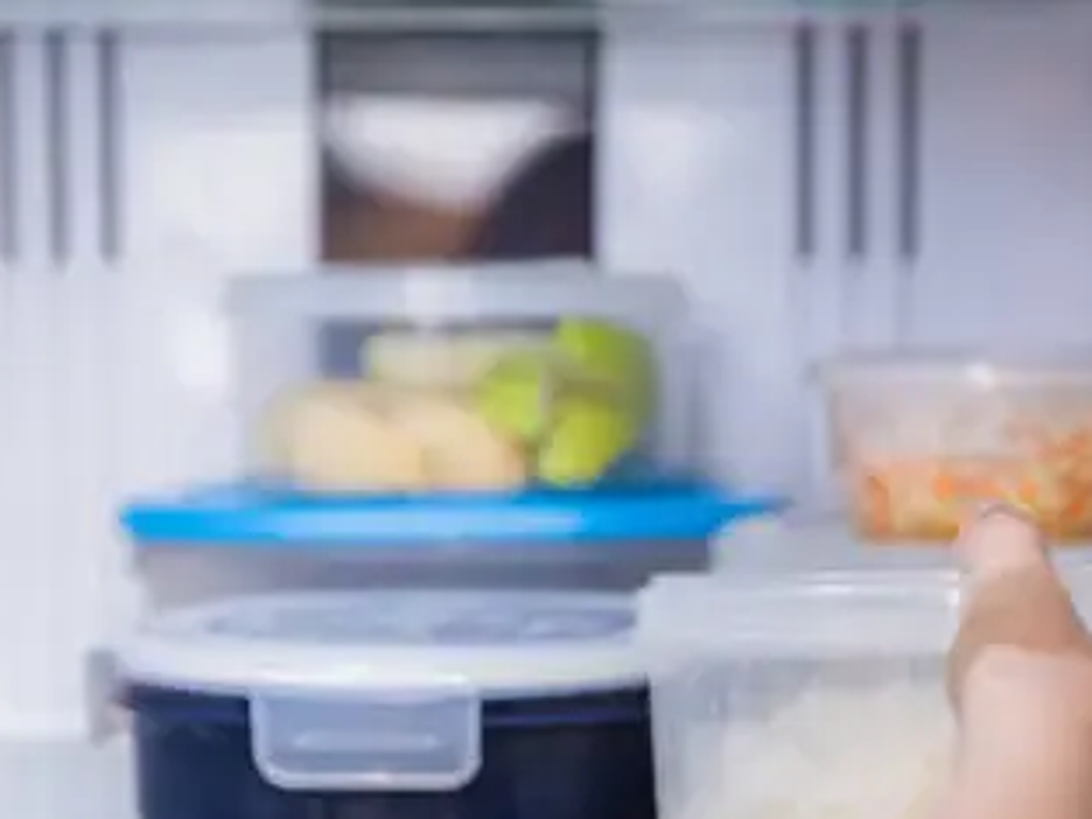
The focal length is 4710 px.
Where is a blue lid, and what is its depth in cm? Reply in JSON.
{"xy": [439, 519], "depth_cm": 139.9}
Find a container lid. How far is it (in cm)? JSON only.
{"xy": [936, 603], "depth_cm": 121.2}
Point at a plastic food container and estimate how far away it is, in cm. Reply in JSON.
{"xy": [880, 726], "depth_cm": 120.5}
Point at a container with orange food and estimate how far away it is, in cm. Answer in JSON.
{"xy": [992, 442], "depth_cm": 135.6}
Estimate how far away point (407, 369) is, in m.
1.45
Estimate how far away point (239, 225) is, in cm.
154.2
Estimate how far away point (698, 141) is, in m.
1.53
